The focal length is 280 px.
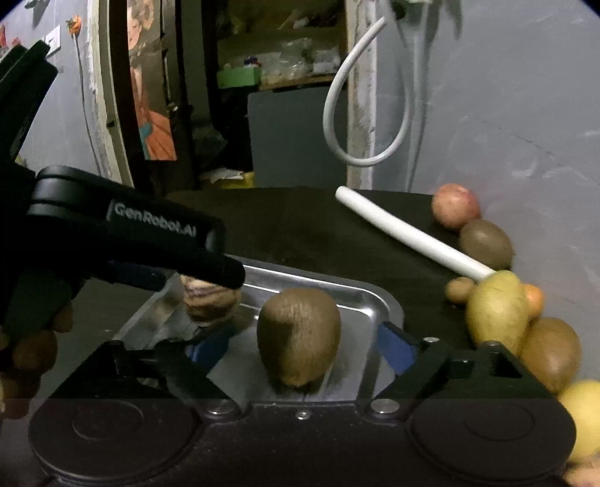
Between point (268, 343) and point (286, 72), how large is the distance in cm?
190.8

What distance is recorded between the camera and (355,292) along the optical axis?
227 millimetres

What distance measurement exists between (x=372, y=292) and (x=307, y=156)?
89.5 centimetres

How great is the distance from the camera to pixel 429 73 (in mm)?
423

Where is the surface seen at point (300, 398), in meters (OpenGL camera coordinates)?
(-0.003, -0.091, -0.166)

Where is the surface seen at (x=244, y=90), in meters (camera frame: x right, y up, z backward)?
(-0.397, 1.123, -1.606)

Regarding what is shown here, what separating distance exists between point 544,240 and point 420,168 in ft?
1.332

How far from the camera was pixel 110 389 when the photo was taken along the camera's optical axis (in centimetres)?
5.4

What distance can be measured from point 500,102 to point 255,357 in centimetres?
36.7

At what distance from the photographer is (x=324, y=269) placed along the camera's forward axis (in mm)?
273

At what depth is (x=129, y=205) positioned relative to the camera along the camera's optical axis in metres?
0.081

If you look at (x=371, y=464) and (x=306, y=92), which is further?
(x=306, y=92)

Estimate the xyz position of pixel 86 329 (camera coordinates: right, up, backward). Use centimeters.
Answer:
(-21.4, -7.0, -20.8)

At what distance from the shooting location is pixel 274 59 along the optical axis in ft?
5.002

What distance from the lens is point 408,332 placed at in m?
0.207

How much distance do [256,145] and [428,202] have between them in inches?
31.70

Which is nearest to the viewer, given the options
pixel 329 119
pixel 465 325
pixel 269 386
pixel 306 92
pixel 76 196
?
pixel 76 196

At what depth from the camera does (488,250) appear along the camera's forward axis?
0.235 meters

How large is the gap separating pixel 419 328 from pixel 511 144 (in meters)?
0.226

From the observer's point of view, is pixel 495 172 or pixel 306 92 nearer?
pixel 495 172

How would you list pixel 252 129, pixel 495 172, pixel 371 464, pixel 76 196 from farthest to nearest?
pixel 252 129
pixel 495 172
pixel 76 196
pixel 371 464

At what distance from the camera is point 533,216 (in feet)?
0.664

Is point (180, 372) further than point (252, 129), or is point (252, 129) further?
point (252, 129)
